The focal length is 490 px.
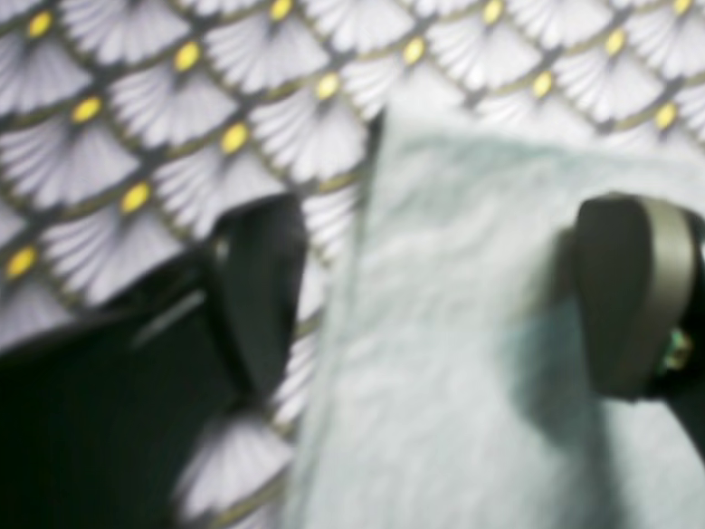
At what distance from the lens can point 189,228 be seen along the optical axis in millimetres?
134

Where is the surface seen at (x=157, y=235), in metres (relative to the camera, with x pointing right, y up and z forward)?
(-0.048, 0.008, 0.135)

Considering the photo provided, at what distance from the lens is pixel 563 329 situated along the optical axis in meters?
0.119

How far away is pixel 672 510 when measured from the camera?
10.9cm

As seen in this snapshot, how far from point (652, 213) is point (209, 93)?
11.6 centimetres

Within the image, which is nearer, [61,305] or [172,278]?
[172,278]

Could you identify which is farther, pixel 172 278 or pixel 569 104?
pixel 569 104

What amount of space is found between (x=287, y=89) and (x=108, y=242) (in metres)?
0.060

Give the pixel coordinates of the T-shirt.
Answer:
(490, 360)

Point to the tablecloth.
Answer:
(128, 62)

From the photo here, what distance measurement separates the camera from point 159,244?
134 millimetres

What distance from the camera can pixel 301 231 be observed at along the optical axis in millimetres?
122

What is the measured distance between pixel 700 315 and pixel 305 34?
0.123m

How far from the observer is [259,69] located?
0.463ft

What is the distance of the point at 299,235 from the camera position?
12.0 cm

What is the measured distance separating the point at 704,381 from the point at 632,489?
0.179 feet

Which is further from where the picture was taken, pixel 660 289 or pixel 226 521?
pixel 226 521

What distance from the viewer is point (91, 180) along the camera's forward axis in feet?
0.455

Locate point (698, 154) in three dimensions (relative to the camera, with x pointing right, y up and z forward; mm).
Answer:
(101, 32, 127)
